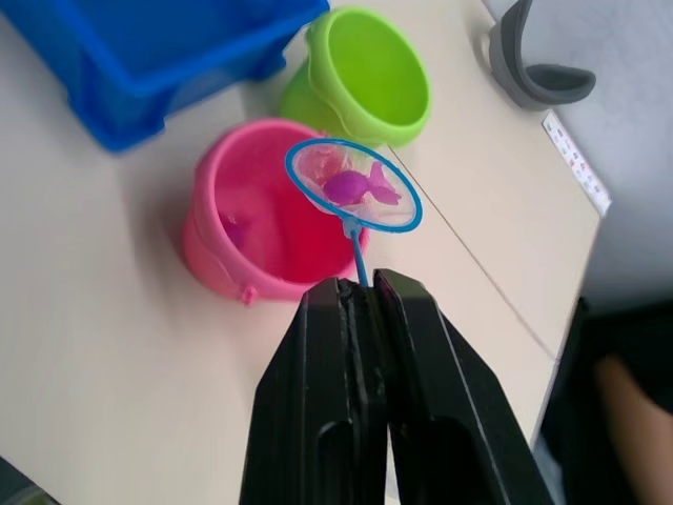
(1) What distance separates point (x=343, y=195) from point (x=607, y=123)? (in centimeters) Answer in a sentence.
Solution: From point (x=343, y=195) to point (x=607, y=123) it is 65.6 cm.
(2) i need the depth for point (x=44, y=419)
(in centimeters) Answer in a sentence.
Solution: From the viewpoint of this photo, point (x=44, y=419) is 21.4 cm away.
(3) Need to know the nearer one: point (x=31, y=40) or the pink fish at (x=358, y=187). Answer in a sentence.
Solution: When point (x=31, y=40) and the pink fish at (x=358, y=187) are compared by distance to the camera, the closer is the pink fish at (x=358, y=187).
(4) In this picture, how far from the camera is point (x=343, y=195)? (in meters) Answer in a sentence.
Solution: Measured from the camera, point (x=343, y=195) is 0.204 m away.
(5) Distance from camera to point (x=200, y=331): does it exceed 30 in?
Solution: No
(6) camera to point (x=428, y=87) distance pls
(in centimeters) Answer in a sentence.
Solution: From the viewpoint of this photo, point (x=428, y=87) is 33.7 cm away.
